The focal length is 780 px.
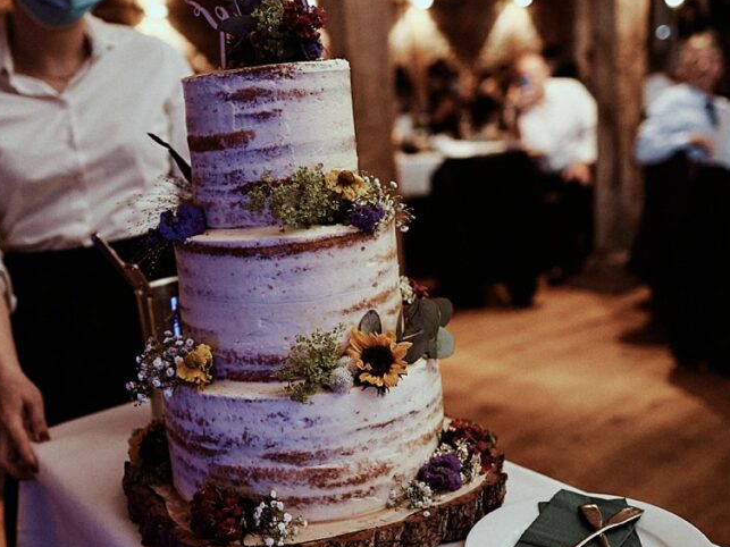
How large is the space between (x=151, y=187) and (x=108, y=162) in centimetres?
12

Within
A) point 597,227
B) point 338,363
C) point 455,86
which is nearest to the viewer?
point 338,363

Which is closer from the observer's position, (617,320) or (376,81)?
(376,81)

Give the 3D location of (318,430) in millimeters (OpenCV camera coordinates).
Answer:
(-70, 237, 1172)

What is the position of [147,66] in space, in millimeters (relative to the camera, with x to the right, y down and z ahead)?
(-544, -517, 1970)

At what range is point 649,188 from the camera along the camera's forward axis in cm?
446

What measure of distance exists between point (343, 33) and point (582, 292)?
2.92 metres

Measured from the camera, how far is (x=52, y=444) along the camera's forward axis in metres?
1.71

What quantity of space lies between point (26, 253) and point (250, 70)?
3.33ft

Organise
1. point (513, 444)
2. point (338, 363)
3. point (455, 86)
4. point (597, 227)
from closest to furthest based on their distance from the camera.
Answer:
point (338, 363) → point (513, 444) → point (597, 227) → point (455, 86)

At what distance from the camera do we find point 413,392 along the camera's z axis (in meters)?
1.24

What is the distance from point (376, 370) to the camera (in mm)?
1175

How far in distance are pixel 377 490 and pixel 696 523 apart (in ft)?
6.35

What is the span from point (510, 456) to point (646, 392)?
1.02 meters

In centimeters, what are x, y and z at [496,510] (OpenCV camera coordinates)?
(21, 39, 126)

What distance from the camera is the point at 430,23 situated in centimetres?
1098

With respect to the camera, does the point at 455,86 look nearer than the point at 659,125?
No

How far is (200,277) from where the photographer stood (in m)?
1.26

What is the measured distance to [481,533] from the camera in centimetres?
119

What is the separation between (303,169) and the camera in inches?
47.9

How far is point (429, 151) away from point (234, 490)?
543cm

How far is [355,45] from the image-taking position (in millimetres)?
3864
